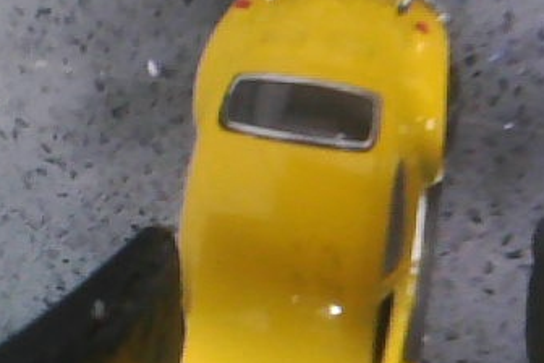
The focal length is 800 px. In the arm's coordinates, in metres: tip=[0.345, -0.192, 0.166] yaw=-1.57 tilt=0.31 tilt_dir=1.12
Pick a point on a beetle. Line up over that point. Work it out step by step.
Beetle: pixel (314, 239)
Spot straight below the gripper: (348, 311)
Error right in the image ≈ -0.006 m
Error up in the image ≈ 0.010 m
Image right, in the arm's axes = (cos(yaw), sin(yaw)) = (cos(-1.57), sin(-1.57)) = (0.001, -1.000)
Image up, in the arm's axes = (-sin(yaw), cos(yaw)) = (1.000, 0.001)
Move = error right * image right + error up * image up = -0.006 * (0.001, -1.000) + 0.010 * (1.000, 0.001) = (0.010, 0.006) m
Target = tip + move = (0.345, -0.192) + (0.010, 0.006) = (0.355, -0.186) m
Length of the move = sqrt(0.010^2 + 0.006^2) = 0.012 m
Lined up before moving (within 0.02 m)? 0.012 < 0.02, so yes
